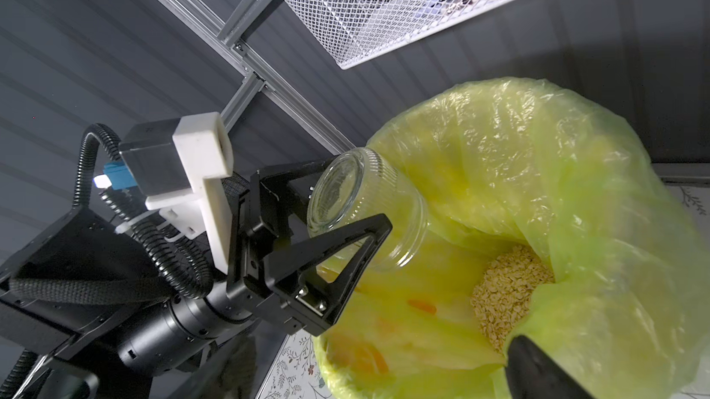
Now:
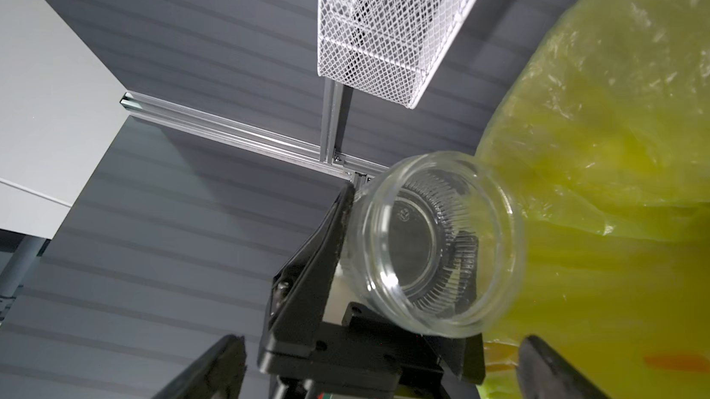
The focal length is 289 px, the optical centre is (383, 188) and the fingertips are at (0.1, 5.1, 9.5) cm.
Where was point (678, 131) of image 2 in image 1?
[481, 189]
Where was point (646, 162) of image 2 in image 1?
[463, 193]
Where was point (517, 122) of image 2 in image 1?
[409, 131]
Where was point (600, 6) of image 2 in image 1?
[484, 98]
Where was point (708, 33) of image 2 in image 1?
[515, 149]
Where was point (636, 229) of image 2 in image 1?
[440, 229]
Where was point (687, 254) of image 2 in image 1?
[457, 252]
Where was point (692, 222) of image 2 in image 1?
[467, 236]
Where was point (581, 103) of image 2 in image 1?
[449, 143]
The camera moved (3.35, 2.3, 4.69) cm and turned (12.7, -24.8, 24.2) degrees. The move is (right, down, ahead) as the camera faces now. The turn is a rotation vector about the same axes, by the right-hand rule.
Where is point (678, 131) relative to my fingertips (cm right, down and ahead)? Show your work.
Match in image 1: (481, 189)
Lens distortion: small, but non-square pixels can throw off triangulation
Depth by eye ≈ 18.0 cm
Right of the camera ≈ 18.5 cm
Down from the camera ≈ -3.3 cm
From the fingertips = (right, down, depth) - fingertips = (18.5, -3.3, 18.0) - (0.1, 5.1, 9.5) = (18.4, -8.4, 8.5) cm
Between the fingers? no
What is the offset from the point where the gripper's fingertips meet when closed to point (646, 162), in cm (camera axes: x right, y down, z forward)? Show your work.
Match in image 1: (463, 193)
Lens distortion: small
With the camera's turn undone = (463, 193) rotated by (-12.7, 24.8, -24.2) degrees = (635, 192)
Parallax in y = 192 - 162 = 30 px
Pixels from centre = 192 - 188 = 4 px
Depth = (focal length * move down - pixels from centre * move ahead) / parallax = (289 * 2.3 - 4 * 4.69) / 30 = (664.7 - 18.76) / 30 = 645.94 / 30 = 21.5 cm
Right of the camera ≈ 19.7 cm
Down from the camera ≈ -1.8 cm
From the fingertips = (right, down, depth) - fingertips = (19.7, -1.8, 21.5) - (0.1, 5.1, 9.5) = (19.6, -6.9, 12.0) cm
Between the fingers? no
